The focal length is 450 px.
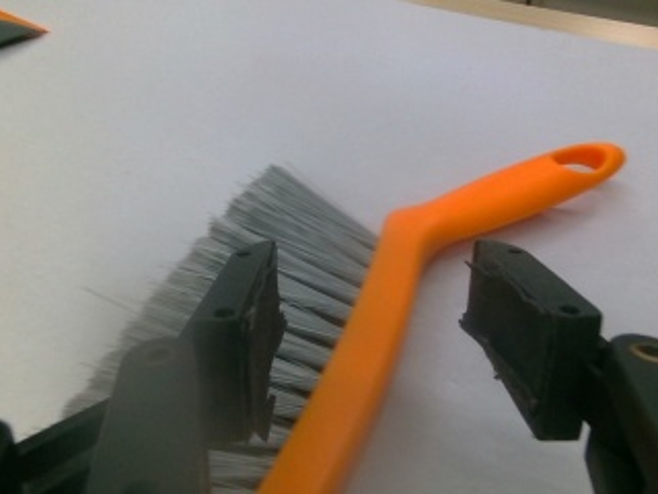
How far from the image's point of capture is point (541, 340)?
0.07 m

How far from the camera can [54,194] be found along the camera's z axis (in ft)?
0.65

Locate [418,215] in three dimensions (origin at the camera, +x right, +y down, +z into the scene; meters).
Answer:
(0.033, -0.012, 0.166)

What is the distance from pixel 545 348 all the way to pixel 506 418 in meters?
0.07

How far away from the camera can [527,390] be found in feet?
0.25

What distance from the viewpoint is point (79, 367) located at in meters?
0.14

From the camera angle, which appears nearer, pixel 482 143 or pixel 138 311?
pixel 138 311

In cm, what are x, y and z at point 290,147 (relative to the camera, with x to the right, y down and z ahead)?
(-1.9, -4.9, 21.9)

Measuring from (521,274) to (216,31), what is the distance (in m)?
0.30

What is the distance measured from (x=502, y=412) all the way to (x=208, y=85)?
0.750 feet

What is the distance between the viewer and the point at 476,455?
122 millimetres

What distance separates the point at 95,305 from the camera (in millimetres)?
157

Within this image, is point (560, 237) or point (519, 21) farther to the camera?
point (519, 21)

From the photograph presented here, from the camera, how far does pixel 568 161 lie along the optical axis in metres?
0.19

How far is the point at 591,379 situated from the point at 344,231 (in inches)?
4.69

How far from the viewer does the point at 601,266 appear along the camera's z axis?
0.17m

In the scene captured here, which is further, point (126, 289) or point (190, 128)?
point (190, 128)

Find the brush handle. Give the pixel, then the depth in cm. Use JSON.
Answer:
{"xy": [414, 270], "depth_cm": 14.9}
